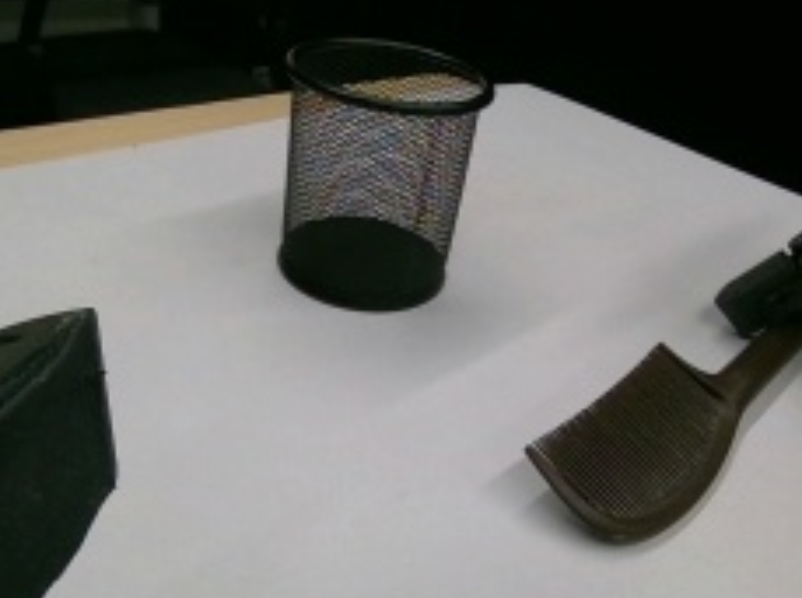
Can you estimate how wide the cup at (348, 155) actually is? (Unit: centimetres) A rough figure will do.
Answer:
To grasp the cup at (348, 155), the gripper must open about 8 cm.
